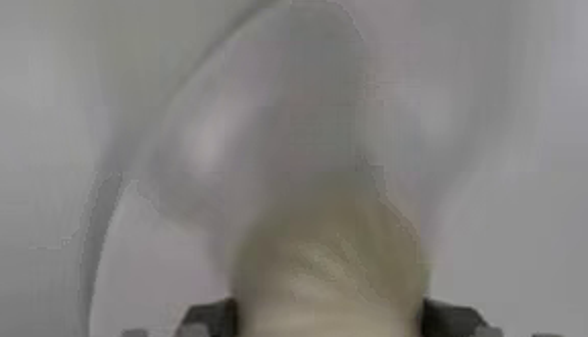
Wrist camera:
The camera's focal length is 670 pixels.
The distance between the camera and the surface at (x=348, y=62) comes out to 26 centimetres.
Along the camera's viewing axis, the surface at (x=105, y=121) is 26 centimetres out.
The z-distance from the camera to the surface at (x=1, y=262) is 26 centimetres.
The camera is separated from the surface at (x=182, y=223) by 25 centimetres.
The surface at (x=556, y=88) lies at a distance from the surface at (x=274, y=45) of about 12 centimetres.
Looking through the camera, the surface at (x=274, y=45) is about 25 centimetres away.
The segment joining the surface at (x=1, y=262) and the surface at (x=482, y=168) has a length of 20 centimetres.
